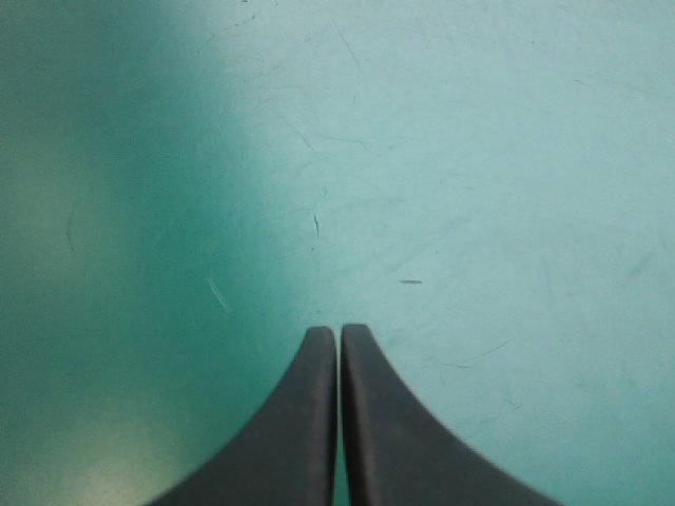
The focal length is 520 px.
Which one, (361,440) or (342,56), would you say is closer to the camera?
(361,440)

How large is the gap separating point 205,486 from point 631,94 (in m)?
0.27

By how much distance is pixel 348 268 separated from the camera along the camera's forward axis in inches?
9.15

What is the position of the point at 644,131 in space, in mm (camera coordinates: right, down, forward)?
(149, -46, 252)

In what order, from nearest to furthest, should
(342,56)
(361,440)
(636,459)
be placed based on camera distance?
1. (361,440)
2. (636,459)
3. (342,56)

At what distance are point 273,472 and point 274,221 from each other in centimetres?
18.1

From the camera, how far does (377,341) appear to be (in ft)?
0.72

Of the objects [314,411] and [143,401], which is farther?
[143,401]

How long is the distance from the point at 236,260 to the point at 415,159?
0.10 m

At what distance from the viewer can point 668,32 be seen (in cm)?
27.1

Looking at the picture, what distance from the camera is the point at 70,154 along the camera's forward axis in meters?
0.26

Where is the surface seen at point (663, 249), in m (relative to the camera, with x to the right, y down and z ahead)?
(0.145, 0.010, 0.231)

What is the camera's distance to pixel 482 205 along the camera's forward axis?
0.791 feet

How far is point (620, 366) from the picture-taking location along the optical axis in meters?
0.21

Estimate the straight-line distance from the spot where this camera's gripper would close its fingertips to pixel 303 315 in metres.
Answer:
0.11

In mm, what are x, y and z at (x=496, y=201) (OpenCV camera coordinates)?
(75, -12, 241)

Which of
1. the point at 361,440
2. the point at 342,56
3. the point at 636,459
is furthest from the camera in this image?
the point at 342,56

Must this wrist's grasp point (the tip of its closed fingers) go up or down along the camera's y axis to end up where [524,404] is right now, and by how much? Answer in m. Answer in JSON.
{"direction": "down", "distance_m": 0.040}

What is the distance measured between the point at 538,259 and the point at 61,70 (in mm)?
257

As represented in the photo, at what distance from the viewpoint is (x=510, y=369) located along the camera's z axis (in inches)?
8.49

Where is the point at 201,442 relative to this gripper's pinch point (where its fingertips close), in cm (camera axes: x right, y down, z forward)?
(-5.4, 5.4, 8.9)

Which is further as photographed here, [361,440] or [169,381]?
[169,381]

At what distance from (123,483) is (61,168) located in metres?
0.15

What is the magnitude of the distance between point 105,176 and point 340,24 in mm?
144

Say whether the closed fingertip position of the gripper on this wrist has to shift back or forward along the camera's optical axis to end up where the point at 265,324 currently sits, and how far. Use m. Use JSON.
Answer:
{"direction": "forward", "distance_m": 0.105}

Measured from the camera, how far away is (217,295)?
230mm

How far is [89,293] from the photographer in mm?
233
